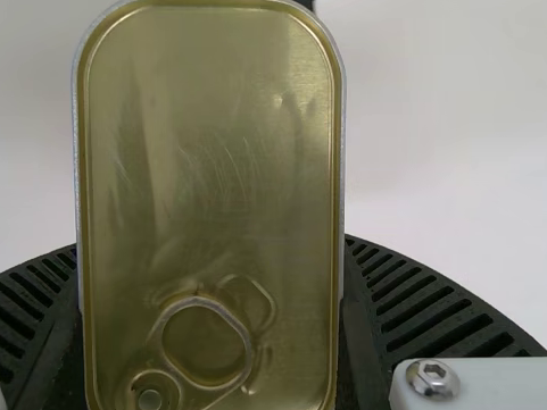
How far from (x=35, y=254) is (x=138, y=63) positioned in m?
0.166

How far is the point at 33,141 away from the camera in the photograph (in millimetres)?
216

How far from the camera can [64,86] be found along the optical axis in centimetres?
21.9

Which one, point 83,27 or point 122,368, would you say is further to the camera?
point 83,27

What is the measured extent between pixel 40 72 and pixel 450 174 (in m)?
0.219

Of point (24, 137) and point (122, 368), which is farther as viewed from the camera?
point (24, 137)

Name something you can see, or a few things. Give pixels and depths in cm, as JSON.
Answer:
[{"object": "tin", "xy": [212, 160], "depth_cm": 8.8}]

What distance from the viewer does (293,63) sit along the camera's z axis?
3.50 inches

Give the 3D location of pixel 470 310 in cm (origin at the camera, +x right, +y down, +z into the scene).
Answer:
(3.6, 2.0, 8.4)

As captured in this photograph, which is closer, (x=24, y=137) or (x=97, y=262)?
(x=97, y=262)

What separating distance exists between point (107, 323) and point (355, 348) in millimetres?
48

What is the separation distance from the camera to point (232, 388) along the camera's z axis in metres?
0.088

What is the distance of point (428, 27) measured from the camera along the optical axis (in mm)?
247

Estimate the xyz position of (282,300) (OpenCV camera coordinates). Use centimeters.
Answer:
(0.2, 1.9, 9.0)

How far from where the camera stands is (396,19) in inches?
9.63

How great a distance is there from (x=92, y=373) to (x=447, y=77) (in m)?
0.231

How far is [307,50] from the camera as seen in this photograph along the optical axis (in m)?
0.089

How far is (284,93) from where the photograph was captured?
8.9cm
